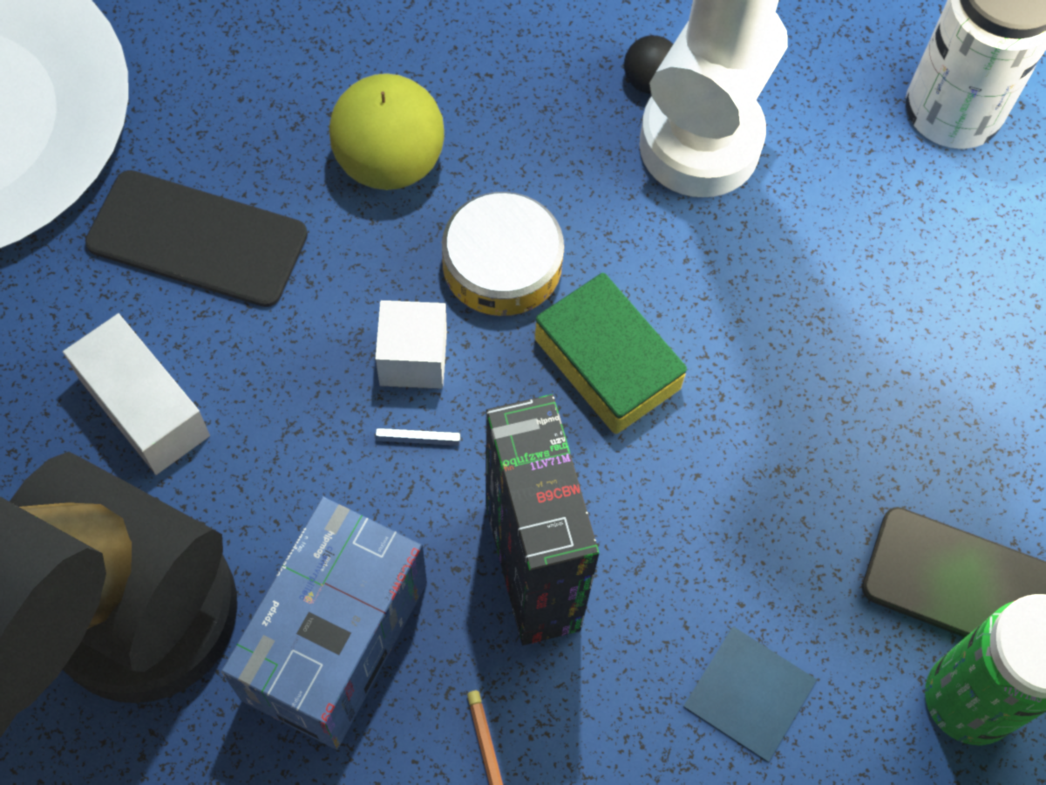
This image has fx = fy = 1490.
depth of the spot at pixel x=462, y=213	1039 mm
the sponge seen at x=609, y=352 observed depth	1000 mm
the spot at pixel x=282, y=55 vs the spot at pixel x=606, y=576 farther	the spot at pixel x=282, y=55
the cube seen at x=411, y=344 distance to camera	988 mm
